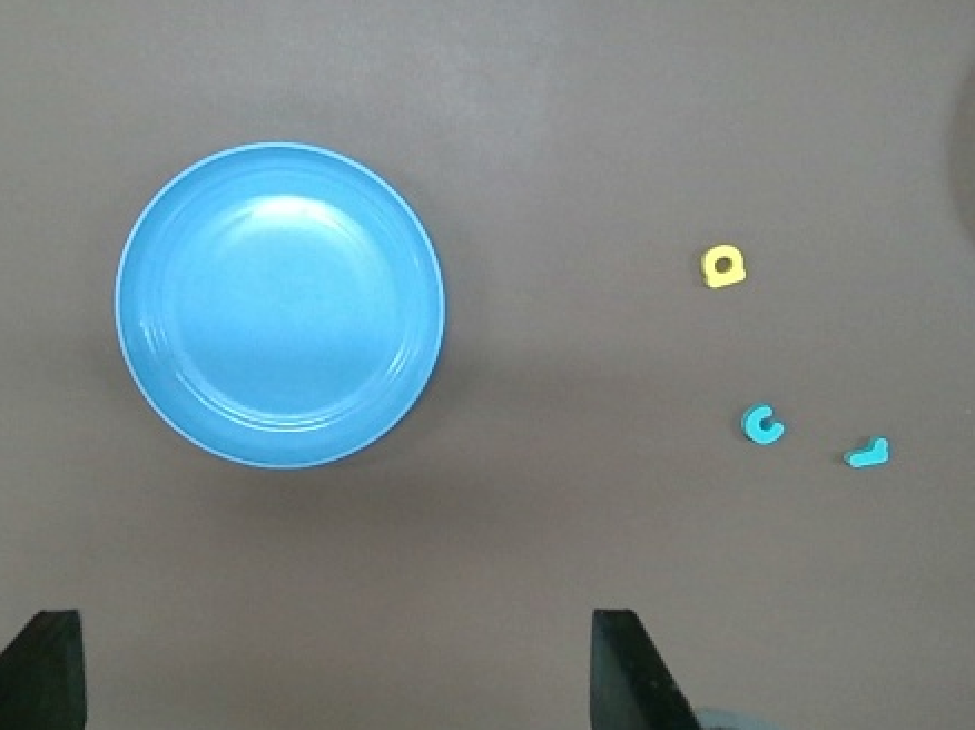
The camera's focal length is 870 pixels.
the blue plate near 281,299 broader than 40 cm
no

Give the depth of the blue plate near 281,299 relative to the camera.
535 mm

